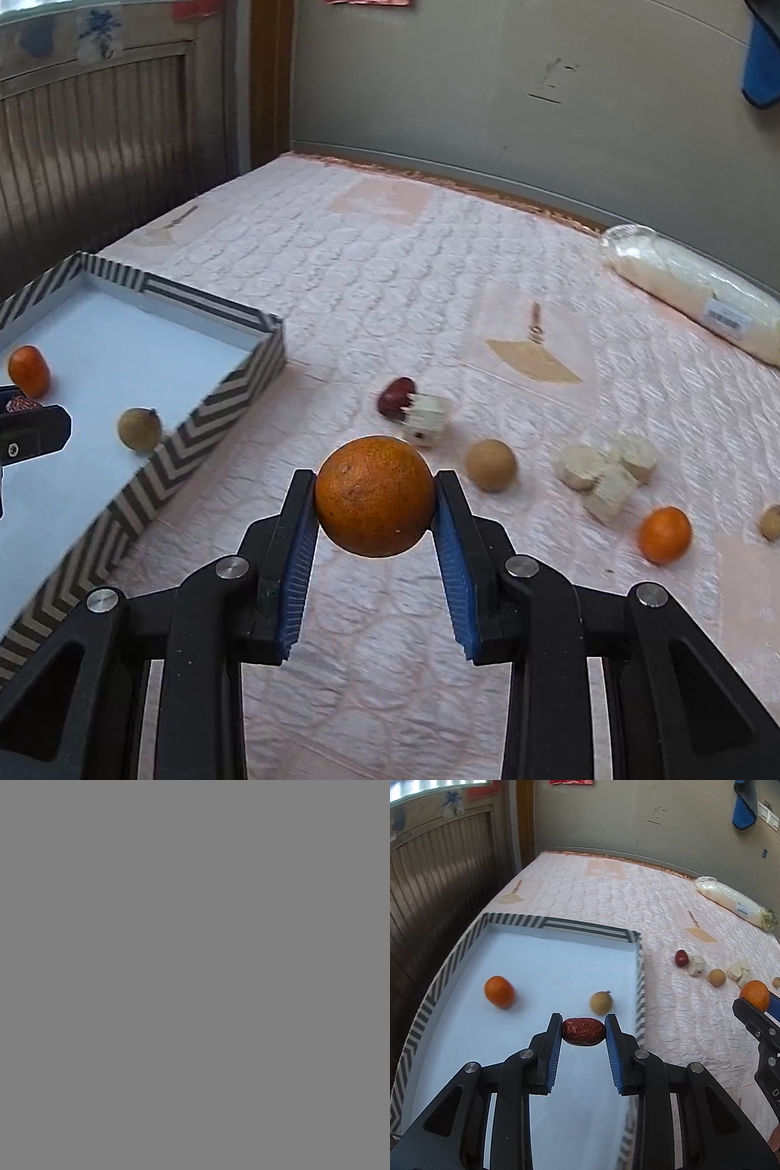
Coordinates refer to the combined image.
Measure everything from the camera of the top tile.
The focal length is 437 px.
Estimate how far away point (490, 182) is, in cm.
66.9
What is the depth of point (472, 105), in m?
0.608
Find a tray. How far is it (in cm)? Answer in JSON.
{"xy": [194, 438], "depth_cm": 20.3}
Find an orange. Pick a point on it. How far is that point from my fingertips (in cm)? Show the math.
Where the fingertips would meet: pixel (369, 493), depth ≈ 12.9 cm
Orange: pixel (374, 495), depth ≈ 10.1 cm
Forward = object depth - fingertip depth = 10.1 - 12.9 = -2.8 cm
Right of the fingertips ≈ 0.1 cm
Down from the fingertips ≈ -0.8 cm
Distance = sqrt(forward^2 + right^2 + down^2) = sqrt((-2.8)^2 + 0.1^2 + (-0.8)^2) = 2.9 cm
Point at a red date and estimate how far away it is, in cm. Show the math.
Pixel: (396, 398)
Opposite edges: (386, 419), (405, 376)
Span in pixels = sqrt((405 - 386)^2 + (419 - 376)^2) = 47 px
Real span ≈ 2.7 cm
Depth = focal length * real span / span in pixels = 437 * 2.7 / 47 = 25.1 cm
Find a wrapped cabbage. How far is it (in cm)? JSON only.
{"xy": [717, 303], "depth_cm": 33.6}
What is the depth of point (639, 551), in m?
0.193
